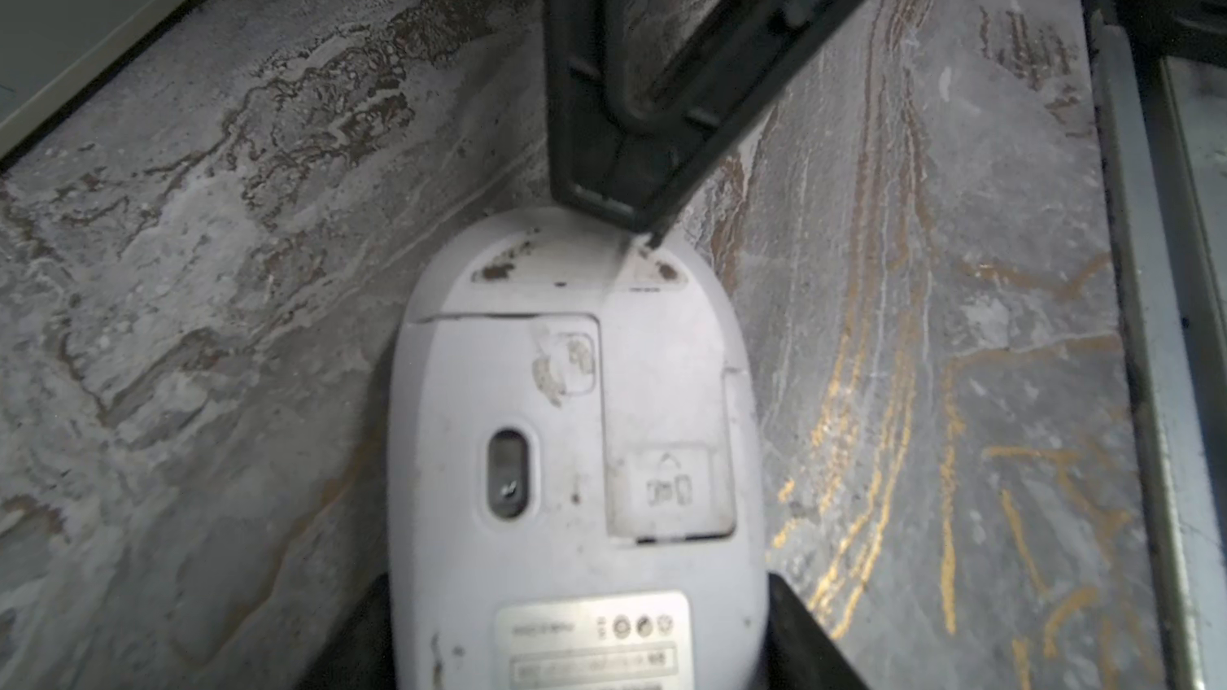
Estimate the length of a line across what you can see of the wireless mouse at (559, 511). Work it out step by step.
Real span ≈ 5.3 cm
Endpoints: (388, 515), (760, 508)
Span in pixels = √((760 - 388)² + (515 - 508)²) = 372 px
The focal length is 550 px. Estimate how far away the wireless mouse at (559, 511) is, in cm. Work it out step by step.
Depth = focal length · real span / span in pixels = 550 · 5.3 / 372 = 7.8 cm
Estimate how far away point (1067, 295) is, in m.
0.131
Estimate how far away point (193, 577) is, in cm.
10.0
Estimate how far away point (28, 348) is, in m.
0.118
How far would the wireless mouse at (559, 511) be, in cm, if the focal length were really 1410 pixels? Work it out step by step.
Depth = focal length · real span / span in pixels = 1410 · 5.3 / 372 = 20.1 cm
